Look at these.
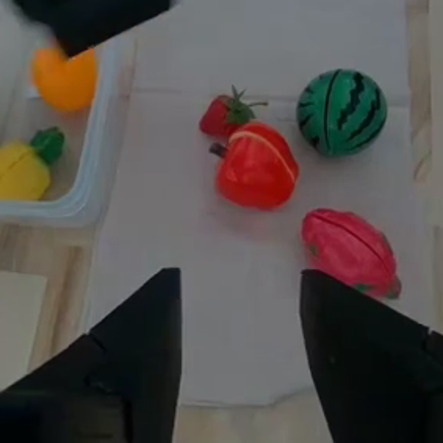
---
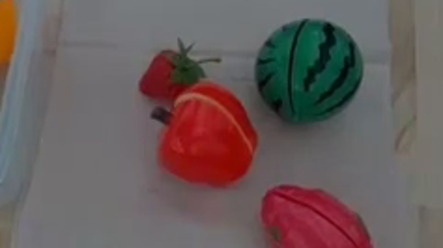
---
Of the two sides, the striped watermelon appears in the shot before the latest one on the right.
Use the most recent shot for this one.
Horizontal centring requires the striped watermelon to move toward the left.
